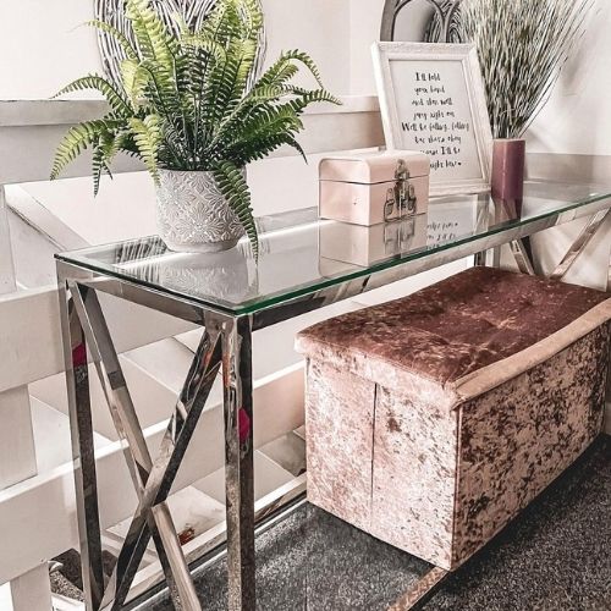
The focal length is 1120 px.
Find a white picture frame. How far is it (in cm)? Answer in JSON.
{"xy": [436, 110], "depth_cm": 250.7}
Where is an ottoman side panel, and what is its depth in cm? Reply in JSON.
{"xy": [414, 474], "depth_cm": 223.3}
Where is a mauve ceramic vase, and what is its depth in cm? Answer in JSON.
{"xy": [508, 170], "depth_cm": 245.5}
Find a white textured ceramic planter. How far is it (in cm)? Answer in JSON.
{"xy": [194, 213], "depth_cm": 192.2}
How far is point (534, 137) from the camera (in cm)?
278.3
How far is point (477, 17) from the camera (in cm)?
260.0
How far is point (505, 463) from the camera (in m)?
2.284
